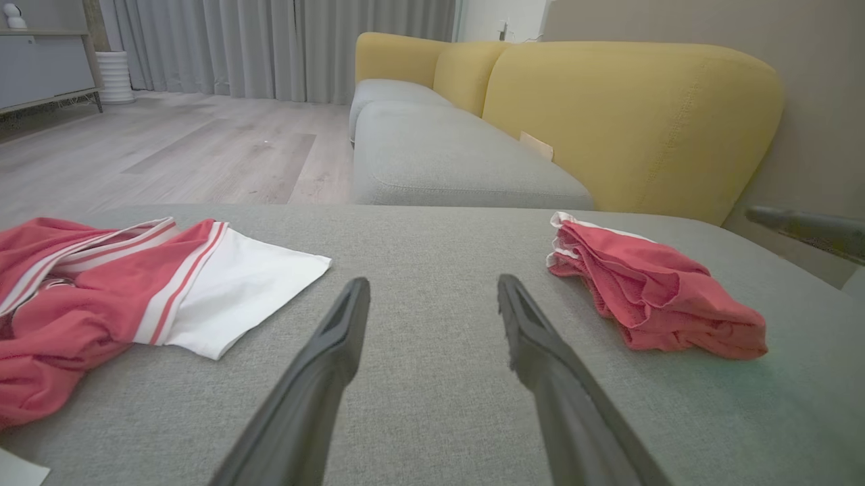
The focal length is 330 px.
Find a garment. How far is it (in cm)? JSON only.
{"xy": [656, 291], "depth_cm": 24.1}
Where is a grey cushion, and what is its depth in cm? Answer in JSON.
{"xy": [755, 422], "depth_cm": 23.5}
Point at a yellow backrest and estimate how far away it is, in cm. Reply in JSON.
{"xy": [653, 113], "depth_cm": 69.2}
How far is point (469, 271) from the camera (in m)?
0.335
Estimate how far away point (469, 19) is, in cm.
282.1
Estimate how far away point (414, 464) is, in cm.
18.6
